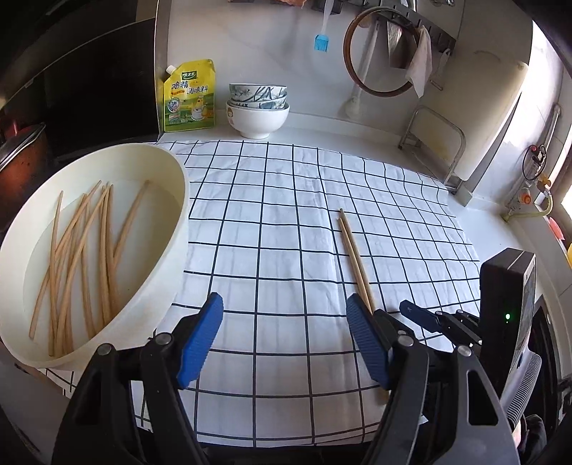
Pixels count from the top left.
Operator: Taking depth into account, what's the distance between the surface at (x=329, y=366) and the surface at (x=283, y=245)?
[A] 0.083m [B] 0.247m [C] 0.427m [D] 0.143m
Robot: [D] 0.143m
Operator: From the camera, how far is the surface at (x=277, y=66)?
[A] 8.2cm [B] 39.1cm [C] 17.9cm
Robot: [B] 39.1cm
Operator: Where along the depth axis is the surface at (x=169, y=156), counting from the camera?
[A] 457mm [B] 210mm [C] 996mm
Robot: [B] 210mm
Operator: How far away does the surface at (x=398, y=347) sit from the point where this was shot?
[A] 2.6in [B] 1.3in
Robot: [A] 2.6in
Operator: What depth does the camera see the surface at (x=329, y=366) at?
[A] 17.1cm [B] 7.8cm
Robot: [A] 17.1cm
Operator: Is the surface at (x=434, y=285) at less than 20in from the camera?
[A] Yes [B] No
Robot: [A] Yes
